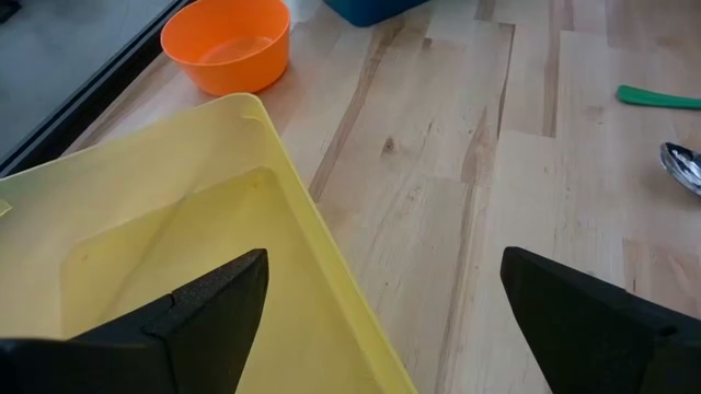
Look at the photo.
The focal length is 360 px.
The yellow container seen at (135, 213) is located 23.6 centimetres from the end effector's fingertips.
